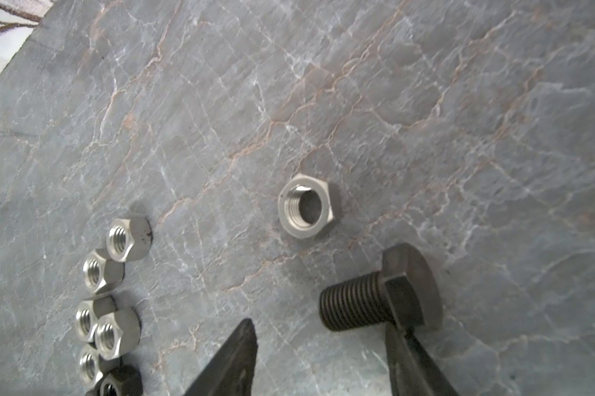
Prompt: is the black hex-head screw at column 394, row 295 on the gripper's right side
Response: Yes.

